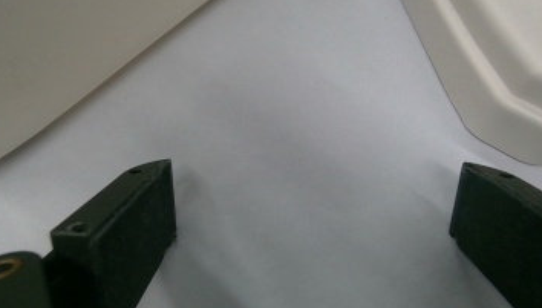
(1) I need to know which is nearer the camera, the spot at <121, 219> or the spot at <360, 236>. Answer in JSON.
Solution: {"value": "spot at <121, 219>"}
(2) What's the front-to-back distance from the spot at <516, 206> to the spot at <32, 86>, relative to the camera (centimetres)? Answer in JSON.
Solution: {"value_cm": 4.0}
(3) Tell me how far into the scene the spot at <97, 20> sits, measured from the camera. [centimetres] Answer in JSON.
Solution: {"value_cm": 11.0}
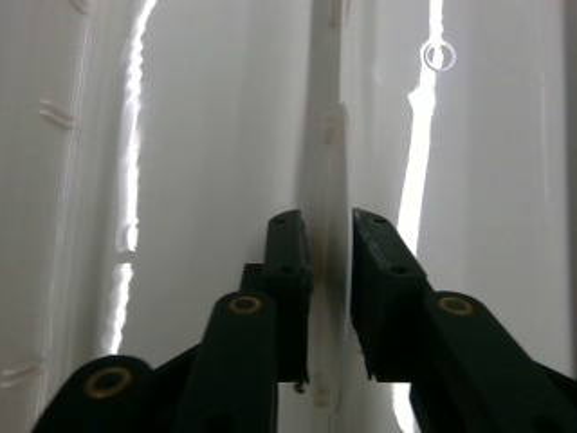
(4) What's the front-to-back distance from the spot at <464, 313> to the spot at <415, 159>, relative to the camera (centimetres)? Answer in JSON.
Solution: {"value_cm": 9.5}
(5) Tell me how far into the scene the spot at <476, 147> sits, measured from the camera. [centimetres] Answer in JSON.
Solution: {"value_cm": 16.4}
